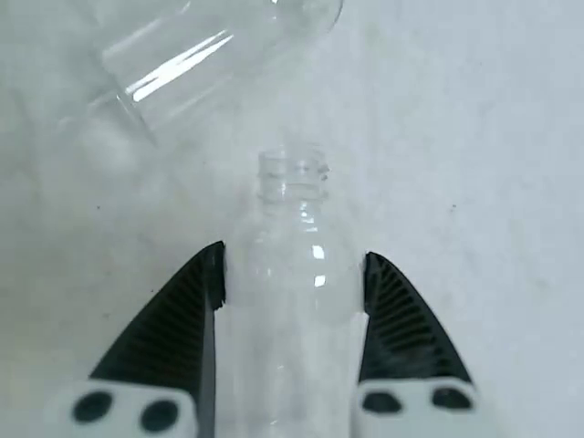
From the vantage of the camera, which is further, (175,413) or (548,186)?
(548,186)

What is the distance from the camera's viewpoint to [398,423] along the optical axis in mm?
72

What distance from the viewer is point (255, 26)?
198mm

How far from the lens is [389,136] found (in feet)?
0.663

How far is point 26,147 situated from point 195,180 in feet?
0.228

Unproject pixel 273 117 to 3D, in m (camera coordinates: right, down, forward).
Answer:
(-0.012, -0.048, 0.192)

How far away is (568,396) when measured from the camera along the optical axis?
0.644ft

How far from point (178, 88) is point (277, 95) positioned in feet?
0.148

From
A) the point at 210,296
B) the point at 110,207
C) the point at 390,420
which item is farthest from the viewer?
the point at 110,207

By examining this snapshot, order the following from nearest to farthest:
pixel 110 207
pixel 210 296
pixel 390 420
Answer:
pixel 390 420, pixel 210 296, pixel 110 207

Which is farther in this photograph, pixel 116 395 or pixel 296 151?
pixel 296 151

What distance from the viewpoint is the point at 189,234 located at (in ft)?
0.581

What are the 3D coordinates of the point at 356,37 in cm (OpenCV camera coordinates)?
(2.9, -9.2, 20.8)

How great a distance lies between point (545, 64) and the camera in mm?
227

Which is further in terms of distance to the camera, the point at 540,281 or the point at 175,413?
the point at 540,281

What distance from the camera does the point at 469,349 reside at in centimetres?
19.1

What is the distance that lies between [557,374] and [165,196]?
201mm

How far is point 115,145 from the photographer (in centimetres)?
17.8

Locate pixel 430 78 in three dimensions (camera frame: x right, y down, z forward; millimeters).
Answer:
(67, -72, 212)

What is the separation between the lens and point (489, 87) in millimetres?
218

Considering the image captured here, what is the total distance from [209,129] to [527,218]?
0.533 ft

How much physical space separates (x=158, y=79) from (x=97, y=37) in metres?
0.032

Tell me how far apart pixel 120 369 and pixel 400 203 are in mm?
146
